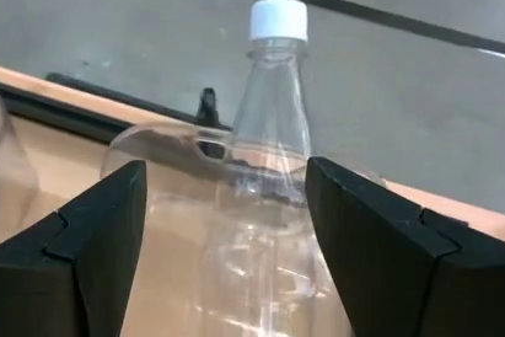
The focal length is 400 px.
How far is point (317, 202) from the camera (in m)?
0.10
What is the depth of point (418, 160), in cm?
130.2
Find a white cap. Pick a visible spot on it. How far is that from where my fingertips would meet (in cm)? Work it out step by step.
Where the fingertips would meet: at (235, 180), depth ≈ 10.9 cm
White cap: at (279, 15), depth ≈ 20.4 cm
Forward = object depth − fingertip depth = 20.4 − 10.9 = 9.5 cm
Right of the fingertips ≈ 3.2 cm
Down from the fingertips ≈ -6.8 cm
Straight-line distance = √(forward² + right² + down²) = √(9.5² + 3.2² + (-6.8)²) = 12.1 cm
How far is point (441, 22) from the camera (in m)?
1.60
